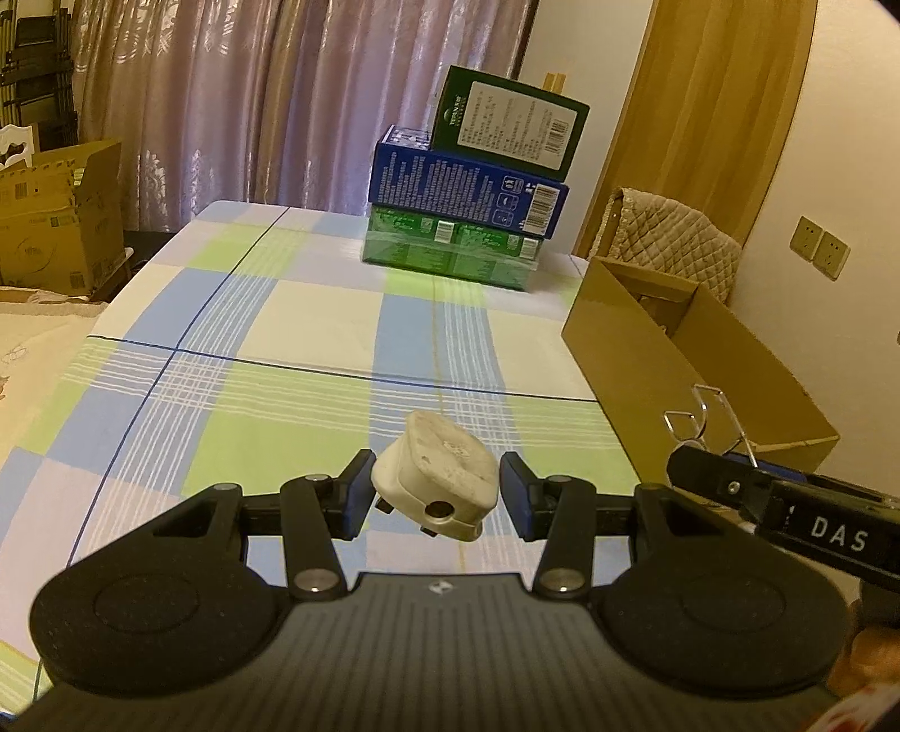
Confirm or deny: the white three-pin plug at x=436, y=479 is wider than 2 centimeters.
Yep
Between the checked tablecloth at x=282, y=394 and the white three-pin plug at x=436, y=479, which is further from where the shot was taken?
The checked tablecloth
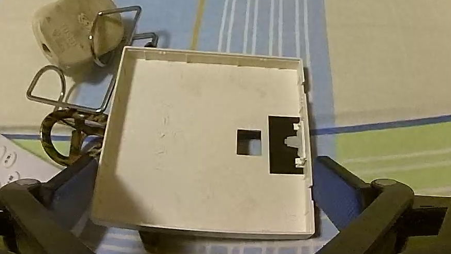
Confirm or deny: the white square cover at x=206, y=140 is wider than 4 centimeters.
Yep
